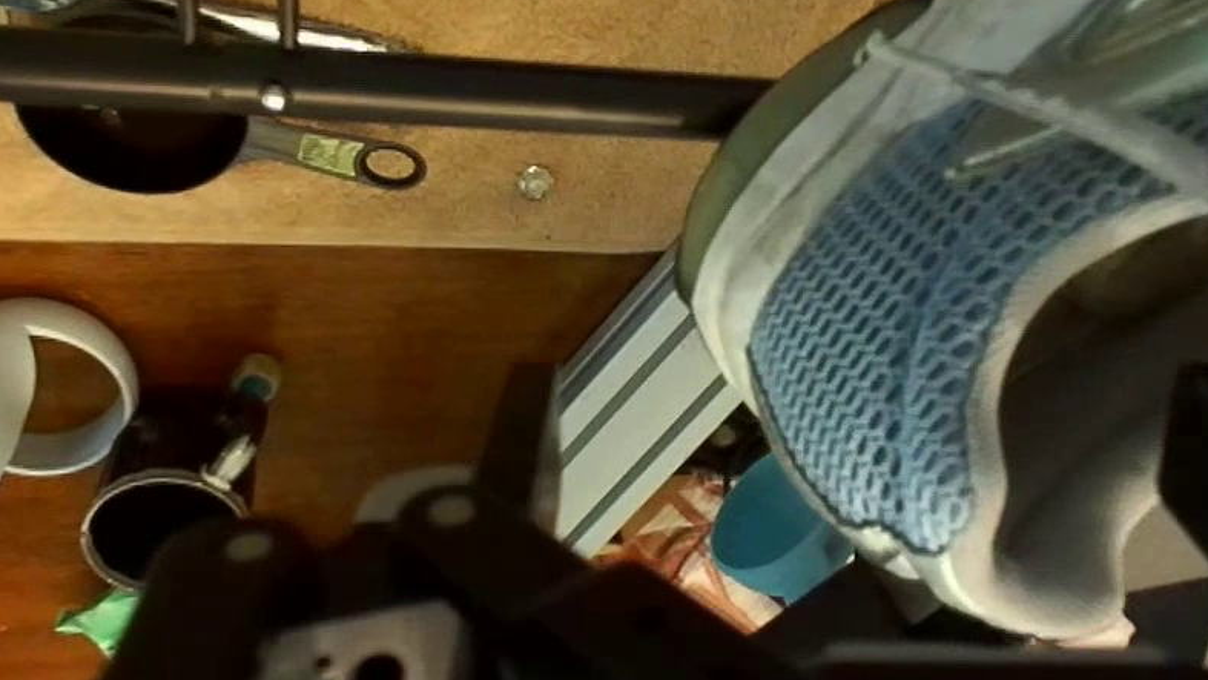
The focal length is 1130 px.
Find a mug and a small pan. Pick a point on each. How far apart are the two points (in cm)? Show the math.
Mug: pixel (177, 485), depth ≈ 53.4 cm
Small pan: pixel (135, 151), depth ≈ 50.8 cm
Difference across the image ≈ 15.6 cm
Depth difference = 53.4 - 50.8 = 2.6 cm
Straight-line distance = √(difference across the image² + depth difference²) = √(15.6² + 2.6²) = 15.8 cm
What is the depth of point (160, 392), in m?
0.586
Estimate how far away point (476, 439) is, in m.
0.658
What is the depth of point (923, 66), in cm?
20.5
